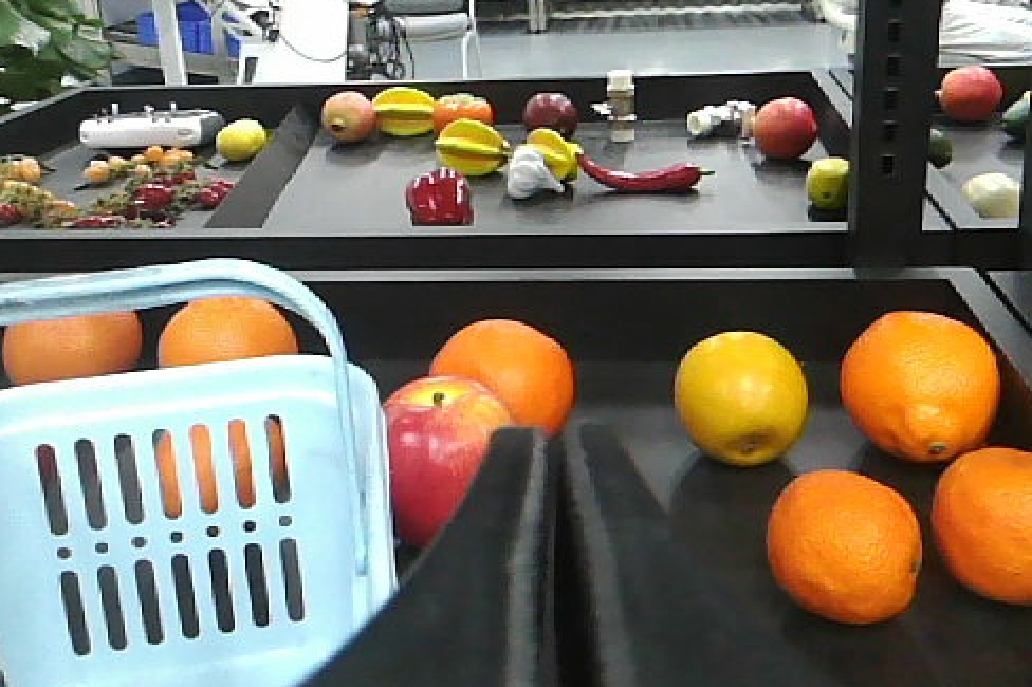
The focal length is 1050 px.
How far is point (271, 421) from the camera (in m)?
0.491
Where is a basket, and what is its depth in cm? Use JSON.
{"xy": [77, 626], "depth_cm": 49.2}
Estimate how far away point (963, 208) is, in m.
0.914
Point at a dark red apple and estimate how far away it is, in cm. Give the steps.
Position in the image: (546, 108)
Opposite edges: (524, 107), (578, 117)
Apparent span = sqrt((578 - 524)^2 + (117 - 107)^2) = 55 px
Real span ≈ 7.6 cm
Depth = focal length * real span / apparent span = 1050 * 7.6 / 55 = 145.1 cm
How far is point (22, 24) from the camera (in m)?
2.284
